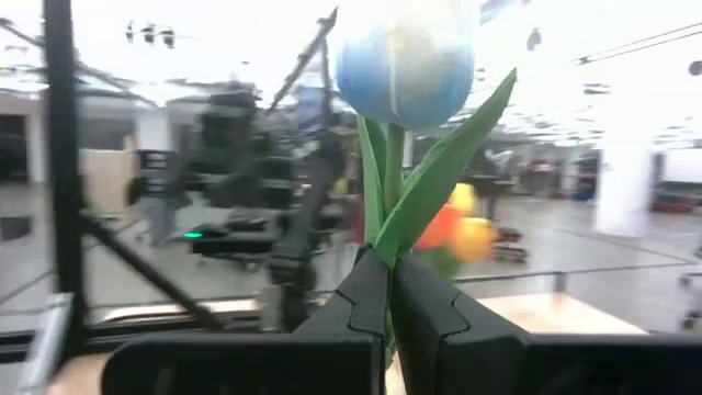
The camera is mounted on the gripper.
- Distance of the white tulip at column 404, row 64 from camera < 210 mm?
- yes
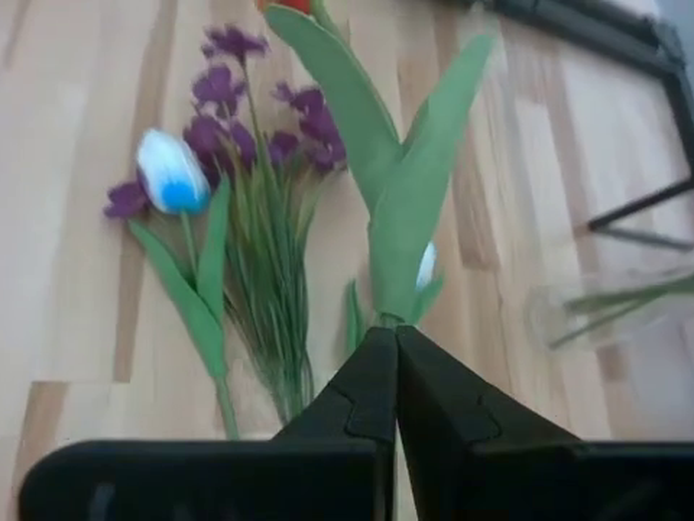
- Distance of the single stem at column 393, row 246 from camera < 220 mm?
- yes
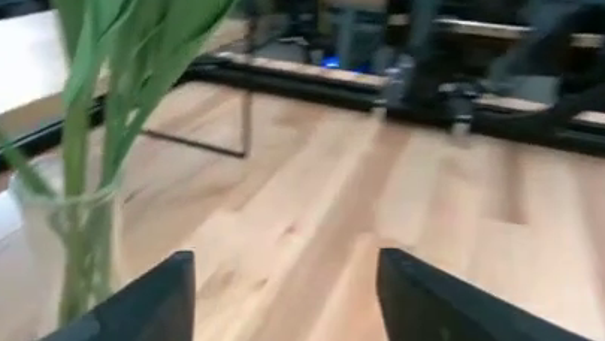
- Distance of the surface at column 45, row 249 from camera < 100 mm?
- no
